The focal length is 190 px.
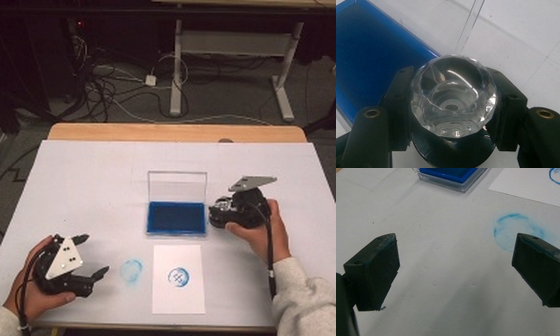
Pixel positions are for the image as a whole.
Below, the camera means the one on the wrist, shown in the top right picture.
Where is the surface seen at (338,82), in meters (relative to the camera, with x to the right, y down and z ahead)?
(-0.087, -0.001, 0.143)

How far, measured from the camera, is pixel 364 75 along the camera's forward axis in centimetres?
14.8

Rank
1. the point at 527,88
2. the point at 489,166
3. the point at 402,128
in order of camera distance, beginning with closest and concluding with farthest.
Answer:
the point at 402,128
the point at 489,166
the point at 527,88

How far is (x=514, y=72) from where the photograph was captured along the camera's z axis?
0.17 m

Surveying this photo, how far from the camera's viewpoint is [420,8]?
0.21 metres

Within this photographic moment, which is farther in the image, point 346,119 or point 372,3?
point 372,3

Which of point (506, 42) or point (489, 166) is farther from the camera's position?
point (506, 42)

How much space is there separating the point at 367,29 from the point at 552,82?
17.0 cm

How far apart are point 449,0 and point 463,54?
0.252ft

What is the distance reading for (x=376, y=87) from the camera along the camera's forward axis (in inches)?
5.62

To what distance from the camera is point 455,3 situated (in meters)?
0.21

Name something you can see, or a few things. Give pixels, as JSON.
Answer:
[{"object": "clear faceted knob", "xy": [453, 95]}]

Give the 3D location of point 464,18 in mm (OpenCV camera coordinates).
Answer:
(17, -70, 201)

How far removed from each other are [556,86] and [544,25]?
0.07 m

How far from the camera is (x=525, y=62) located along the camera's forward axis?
0.18 metres

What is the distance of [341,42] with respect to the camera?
0.16m

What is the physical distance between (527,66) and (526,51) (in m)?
0.02

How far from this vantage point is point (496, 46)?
0.604ft
